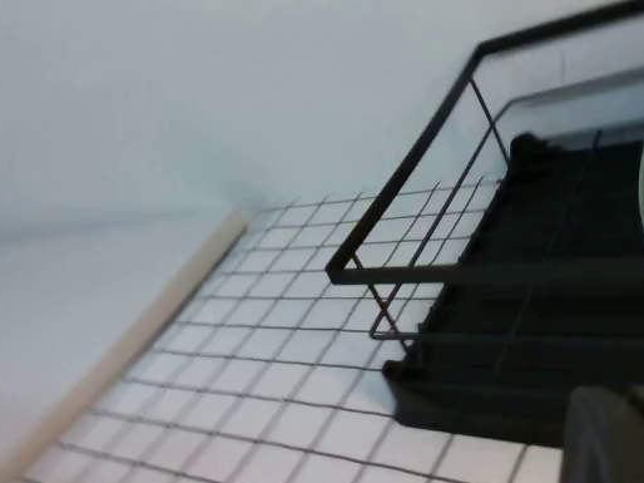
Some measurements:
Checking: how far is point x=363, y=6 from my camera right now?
68.3 cm

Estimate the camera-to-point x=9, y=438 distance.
72.8 cm

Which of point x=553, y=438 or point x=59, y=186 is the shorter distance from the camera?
point x=553, y=438

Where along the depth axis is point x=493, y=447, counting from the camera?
46.9 cm

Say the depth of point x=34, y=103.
99.0 cm

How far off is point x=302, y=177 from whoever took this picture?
88.1 cm

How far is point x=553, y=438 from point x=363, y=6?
41.3 cm

